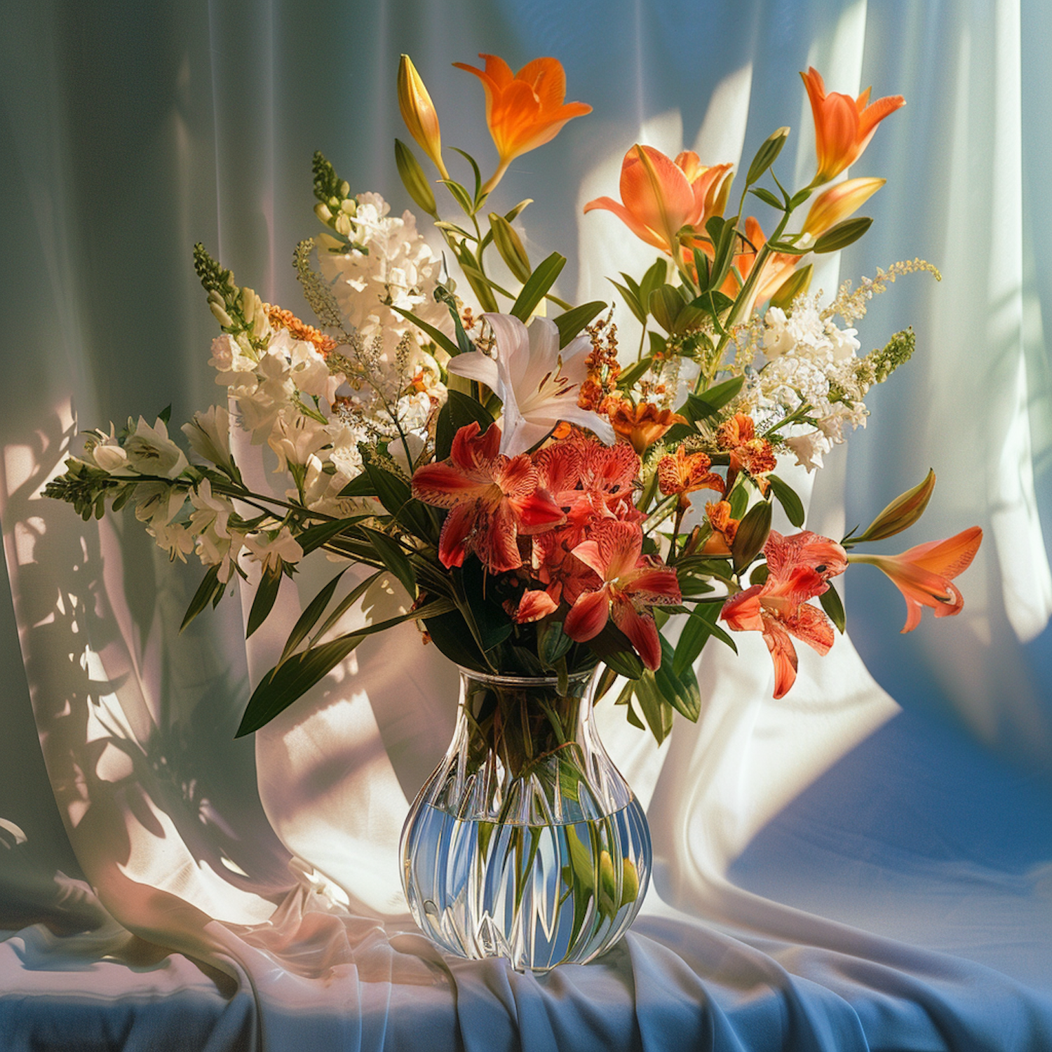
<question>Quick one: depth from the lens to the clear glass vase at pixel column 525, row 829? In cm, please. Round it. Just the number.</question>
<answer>127</answer>
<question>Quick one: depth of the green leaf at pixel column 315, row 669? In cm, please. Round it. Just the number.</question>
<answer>127</answer>
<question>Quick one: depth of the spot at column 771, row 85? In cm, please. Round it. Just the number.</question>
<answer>165</answer>
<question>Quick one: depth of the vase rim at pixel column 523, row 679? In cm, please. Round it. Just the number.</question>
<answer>124</answer>
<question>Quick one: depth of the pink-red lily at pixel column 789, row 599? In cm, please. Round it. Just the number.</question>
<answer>111</answer>
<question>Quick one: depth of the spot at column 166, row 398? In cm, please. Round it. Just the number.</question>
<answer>153</answer>
